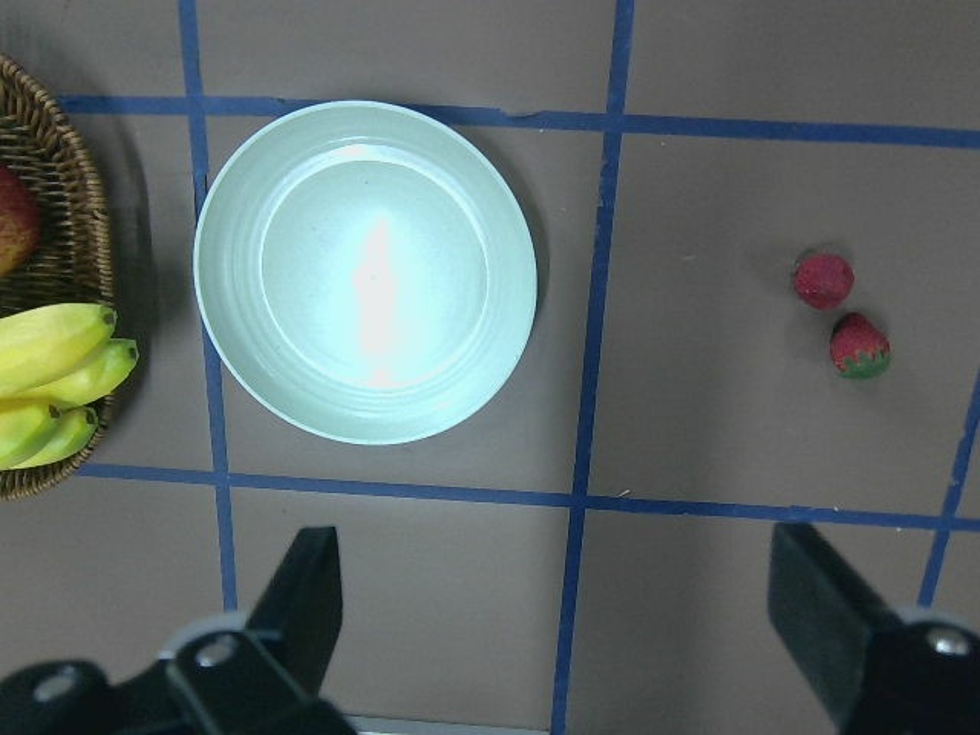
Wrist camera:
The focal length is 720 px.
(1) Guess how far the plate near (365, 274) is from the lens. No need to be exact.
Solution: 43 cm.
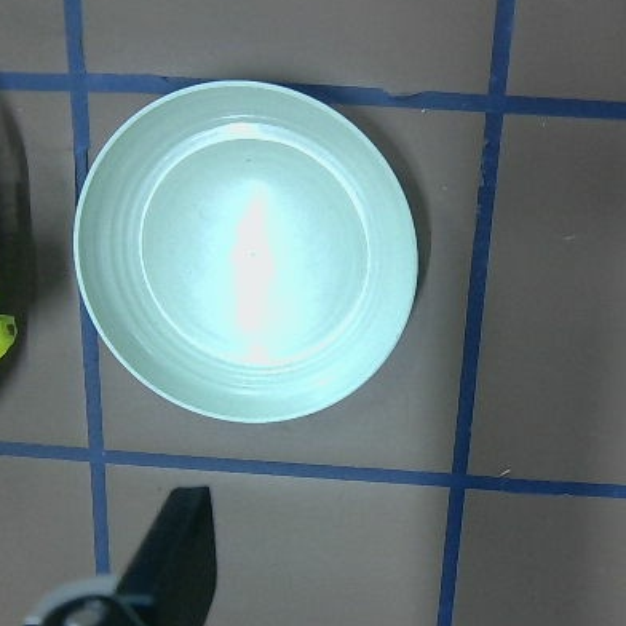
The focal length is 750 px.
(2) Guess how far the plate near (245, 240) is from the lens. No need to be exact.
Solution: 45 cm.
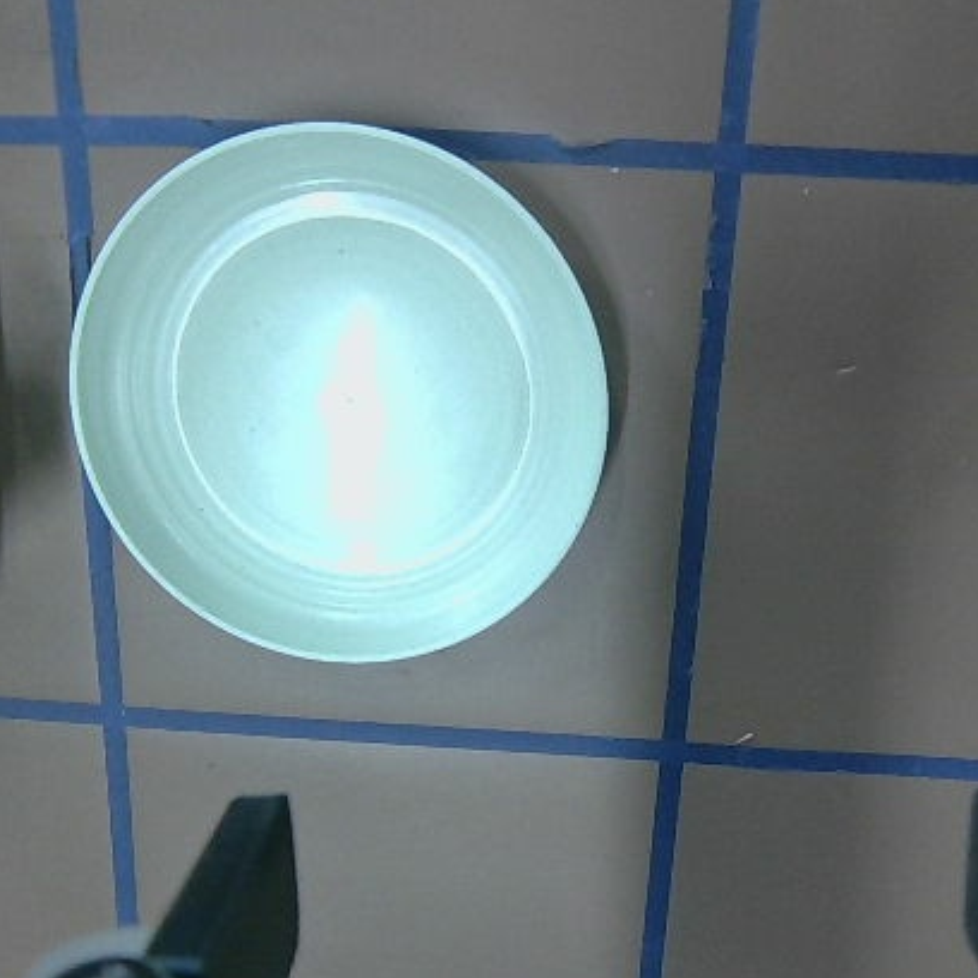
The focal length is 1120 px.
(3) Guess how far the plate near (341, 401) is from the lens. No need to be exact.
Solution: 43 cm.
